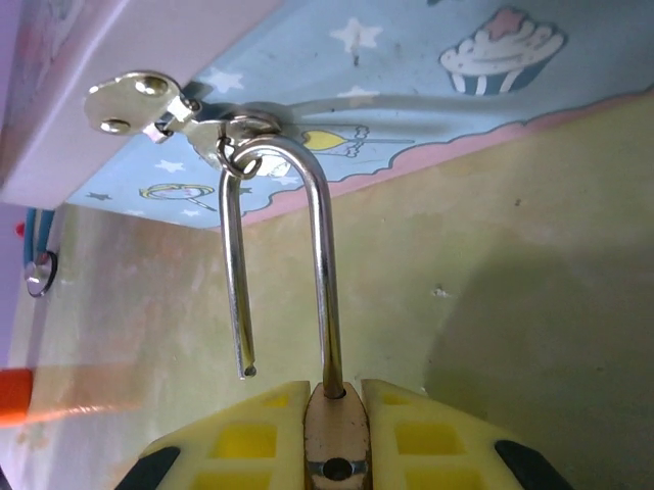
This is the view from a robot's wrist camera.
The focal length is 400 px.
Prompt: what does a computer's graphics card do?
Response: it handles the work of drawing images and video for the screen.

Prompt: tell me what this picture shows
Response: a yellow gripper is holding an open padlock whose shackle is hooked through the latch of a pastel decorated box.

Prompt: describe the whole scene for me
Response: a gripper with yellow fingers holds the body of an open padlock, and its shackle hangs through a metal latch on a pink and blue box decorated with stars and a cupcake. the box sits on a worn, yellowish-green surface. off to the left there's something bright orange and a blue strap-like thing with a round metal end.

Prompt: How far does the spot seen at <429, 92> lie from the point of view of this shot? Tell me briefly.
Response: Depth: 7.2 cm.

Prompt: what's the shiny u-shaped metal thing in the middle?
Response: it's the open shackle of a padlock.

